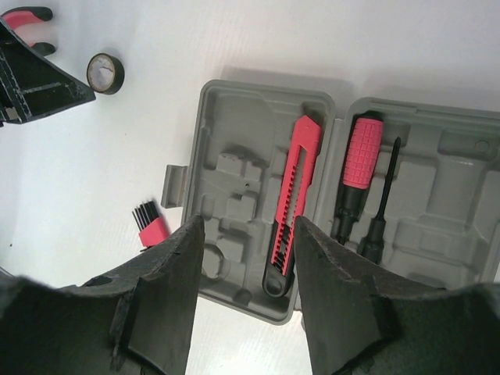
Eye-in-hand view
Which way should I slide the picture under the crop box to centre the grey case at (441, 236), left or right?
left

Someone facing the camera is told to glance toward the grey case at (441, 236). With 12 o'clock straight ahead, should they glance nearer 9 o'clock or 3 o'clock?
9 o'clock

